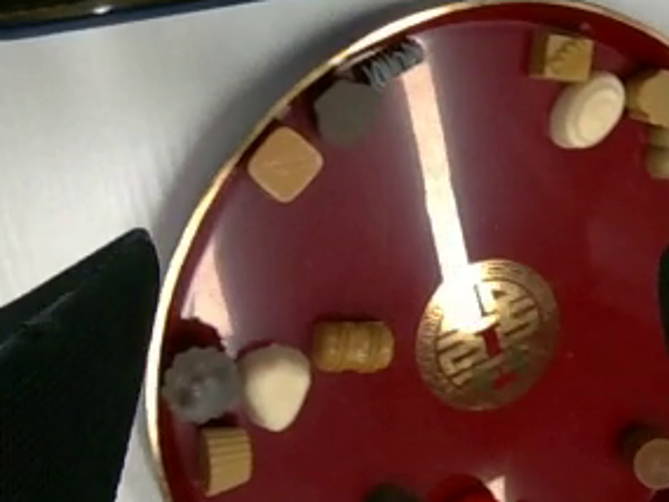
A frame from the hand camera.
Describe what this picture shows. A round red plate with a gold rim and a gold emblem holds several small brown, tan, cream and grey pieces, with dark gripper fingers at the sides of the view.
What is the distance between the camera and the surface at (480, 348), in cm? Somewhere near 41.5 cm.
Checking: how far is the round red plate at (613, 275) from the surface at (597, 392), in cm? 5.8 cm or so.
How far away from the viewer does the round red plate at (613, 275) sit, in cm? Maybe 42.9 cm.
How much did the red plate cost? Can't tell from the photo
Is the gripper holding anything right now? No, the gripper doesn't appear to be holding anything.
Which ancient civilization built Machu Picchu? The Inca built Machu Picchu.
